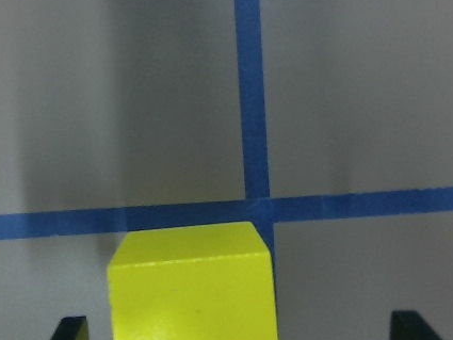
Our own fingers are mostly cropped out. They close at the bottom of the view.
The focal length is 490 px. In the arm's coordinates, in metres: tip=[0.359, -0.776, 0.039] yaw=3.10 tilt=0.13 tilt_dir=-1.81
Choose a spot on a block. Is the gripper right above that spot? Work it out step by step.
Block: pixel (193, 300)
Going straight down, the gripper lands at: (236, 325)
Offset right in the image ≈ -0.014 m
Offset up in the image ≈ 0.012 m
Image right, in the arm's axes = (cos(yaw), sin(yaw)) = (cos(3.10), sin(3.10)) = (-0.999, 0.042)
Image up, in the arm's axes = (-sin(yaw), cos(yaw)) = (-0.042, -0.999)
Move = offset right × image right + offset up × image up = -0.014 × (-0.999, 0.042) + 0.012 × (-0.042, -0.999) = (0.013, -0.013) m
Goal = tip + move = (0.359, -0.776) + (0.013, -0.013) = (0.372, -0.789) m
Distance to move = √(0.013² + (-0.013)²) = 0.018 m
Lined up (within 0.02 m)? 0.018 < 0.02, so yes
